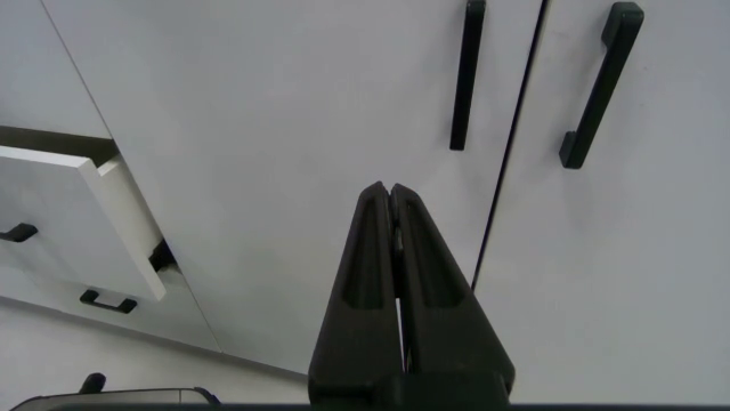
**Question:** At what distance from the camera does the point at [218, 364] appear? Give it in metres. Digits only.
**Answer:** 0.734

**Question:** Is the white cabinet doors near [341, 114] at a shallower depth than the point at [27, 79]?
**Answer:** yes

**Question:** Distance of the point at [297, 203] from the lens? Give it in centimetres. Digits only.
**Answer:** 37.8

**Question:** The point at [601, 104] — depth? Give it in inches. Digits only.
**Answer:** 9.0

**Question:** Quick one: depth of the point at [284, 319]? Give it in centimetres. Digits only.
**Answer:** 53.0

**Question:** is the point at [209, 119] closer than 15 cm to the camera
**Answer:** no

